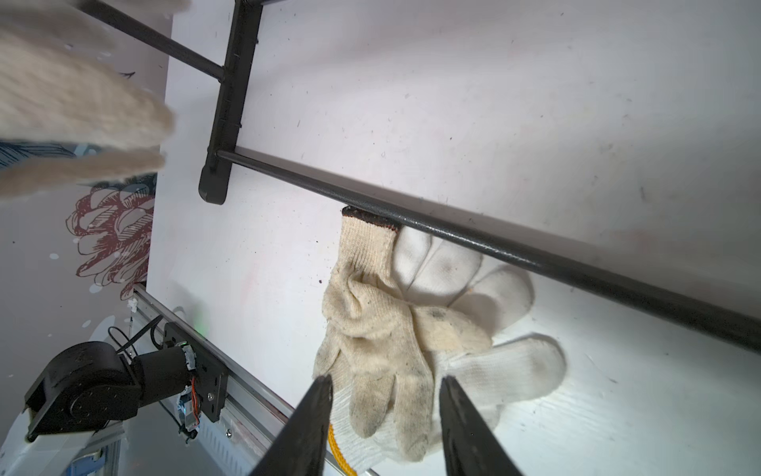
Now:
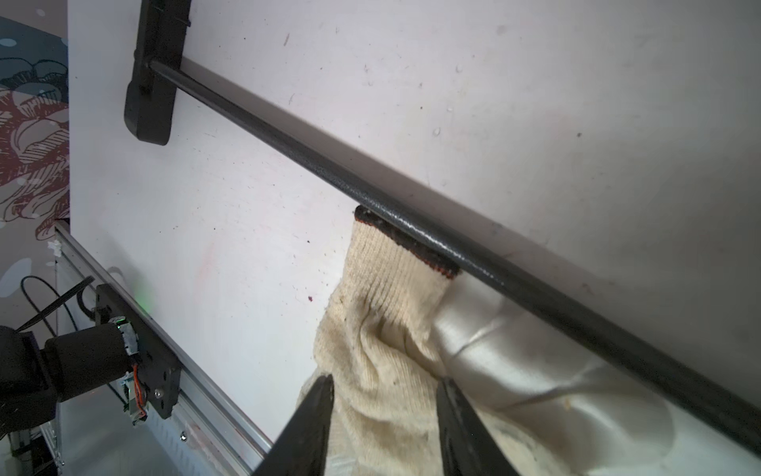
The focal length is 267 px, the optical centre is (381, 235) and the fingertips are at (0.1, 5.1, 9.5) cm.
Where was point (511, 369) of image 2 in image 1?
[438, 281]
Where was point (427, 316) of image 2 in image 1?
[387, 261]
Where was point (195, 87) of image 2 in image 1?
[245, 159]
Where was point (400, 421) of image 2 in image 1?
[374, 328]
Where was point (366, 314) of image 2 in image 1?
[352, 271]
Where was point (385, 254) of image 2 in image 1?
[361, 232]
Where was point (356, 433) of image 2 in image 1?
[350, 351]
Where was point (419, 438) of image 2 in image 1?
[387, 337]
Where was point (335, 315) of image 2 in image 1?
[335, 282]
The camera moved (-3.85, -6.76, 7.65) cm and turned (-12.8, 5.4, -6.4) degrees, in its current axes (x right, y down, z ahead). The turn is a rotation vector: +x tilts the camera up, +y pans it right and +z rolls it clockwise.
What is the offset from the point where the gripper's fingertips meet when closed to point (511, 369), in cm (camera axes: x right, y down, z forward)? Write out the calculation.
Match in image 1: (438, 281)
Lens distortion: small
Without the rotation = (438, 281) rotated by (12.8, -5.4, 6.4) degrees = (409, 225)
Parallax in y = 225 − 369 = -144 px
Pixels from centre = 225 − 235 = -10 px
Depth = (focal length × move down − pixels from centre × move ahead) ÷ parallax = (267 × (-6.76) − (-10) × 7.65) ÷ (-144) = (-1804.92 − (-76.5)) ÷ (-144) = -1728.42 ÷ (-144) = 12.0 cm
Right of the camera ≈ 5.8 cm
Down from the camera ≈ 5.6 cm
Offset = (right, down, depth) − fingertips = (5.8, 5.6, 12.0) − (0.1, 5.1, 9.5) = (5.7, 0.5, 2.5) cm
Between the fingers? no
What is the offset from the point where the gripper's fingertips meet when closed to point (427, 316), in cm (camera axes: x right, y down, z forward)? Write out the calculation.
Match in image 1: (387, 261)
Lens distortion: small
Without the rotation = (387, 261) rotated by (12.8, -5.4, 6.4) degrees = (362, 200)
Parallax in y = 200 − 316 = -116 px
Pixels from centre = 200 − 235 = -35 px
Depth = (focal length × move down − pixels from centre × move ahead) ÷ parallax = (267 × (-6.76) − (-35) × 7.65) ÷ (-116) = (-1804.92 − (-267.75)) ÷ (-116) = -1537.17 ÷ (-116) = 13.3 cm
Right of the camera ≈ 2.3 cm
Down from the camera ≈ 3.7 cm
Offset = (right, down, depth) − fingertips = (2.3, 3.7, 13.3) − (0.1, 5.1, 9.5) = (2.2, -1.4, 3.8) cm
Between the fingers? no
